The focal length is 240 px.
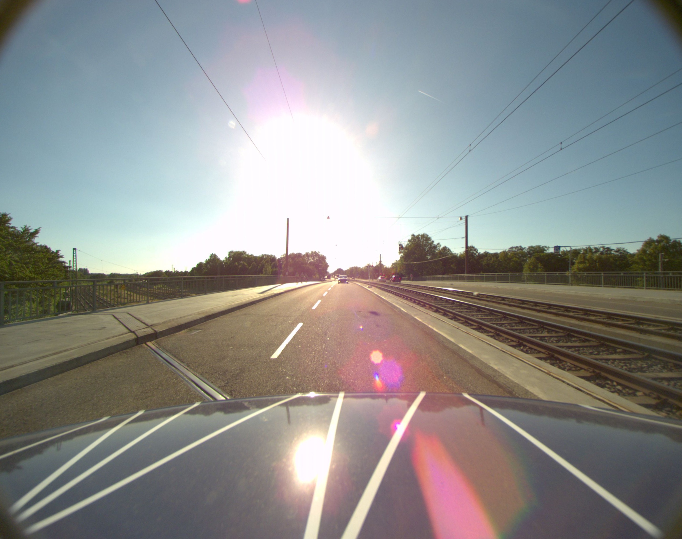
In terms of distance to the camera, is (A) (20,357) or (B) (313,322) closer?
(A) (20,357)

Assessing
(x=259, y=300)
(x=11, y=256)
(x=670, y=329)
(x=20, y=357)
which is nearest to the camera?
(x=20, y=357)

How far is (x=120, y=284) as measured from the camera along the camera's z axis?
9.83 m

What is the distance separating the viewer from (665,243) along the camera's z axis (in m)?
48.3

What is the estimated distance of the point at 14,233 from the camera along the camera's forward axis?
821 inches

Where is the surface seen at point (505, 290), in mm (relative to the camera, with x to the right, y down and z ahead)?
(14449, 1579, 21150)

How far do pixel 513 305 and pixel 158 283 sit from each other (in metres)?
16.8

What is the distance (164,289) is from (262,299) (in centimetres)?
483

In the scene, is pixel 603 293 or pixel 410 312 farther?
pixel 603 293

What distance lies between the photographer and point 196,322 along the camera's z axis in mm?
7582

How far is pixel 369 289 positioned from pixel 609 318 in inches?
506

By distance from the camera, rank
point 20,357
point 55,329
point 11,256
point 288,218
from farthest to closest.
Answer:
1. point 288,218
2. point 11,256
3. point 55,329
4. point 20,357

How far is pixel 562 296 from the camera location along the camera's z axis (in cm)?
1537

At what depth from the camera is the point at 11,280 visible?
20.2m

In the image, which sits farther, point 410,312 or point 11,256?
point 11,256

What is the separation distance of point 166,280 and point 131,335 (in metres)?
7.63

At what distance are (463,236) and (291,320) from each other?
40.4 meters

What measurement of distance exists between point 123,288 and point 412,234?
72055 millimetres

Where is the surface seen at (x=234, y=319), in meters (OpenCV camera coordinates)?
(-4.02, 1.75, 8.90)

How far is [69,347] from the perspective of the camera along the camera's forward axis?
5031 mm

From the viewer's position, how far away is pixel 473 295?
14.4 meters

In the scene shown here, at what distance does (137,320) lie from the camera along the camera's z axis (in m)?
7.83

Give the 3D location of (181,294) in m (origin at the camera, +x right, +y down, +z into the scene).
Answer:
(-9.14, 1.27, 13.58)
